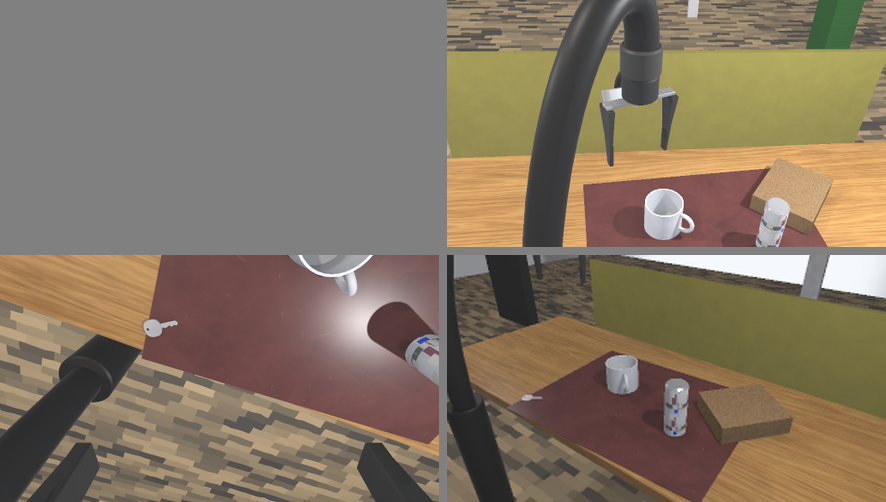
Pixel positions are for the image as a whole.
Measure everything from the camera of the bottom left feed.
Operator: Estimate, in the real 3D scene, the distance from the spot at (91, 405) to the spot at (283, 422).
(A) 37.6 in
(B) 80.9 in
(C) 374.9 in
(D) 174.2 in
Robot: A
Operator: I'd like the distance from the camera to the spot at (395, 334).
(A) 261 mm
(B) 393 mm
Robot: B
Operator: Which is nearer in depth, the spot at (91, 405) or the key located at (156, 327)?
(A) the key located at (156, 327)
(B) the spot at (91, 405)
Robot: A
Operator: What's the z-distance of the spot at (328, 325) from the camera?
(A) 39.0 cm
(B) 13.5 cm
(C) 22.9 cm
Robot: A
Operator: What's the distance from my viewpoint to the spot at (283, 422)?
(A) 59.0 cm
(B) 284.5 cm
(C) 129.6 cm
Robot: C
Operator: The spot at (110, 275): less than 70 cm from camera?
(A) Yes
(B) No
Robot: A
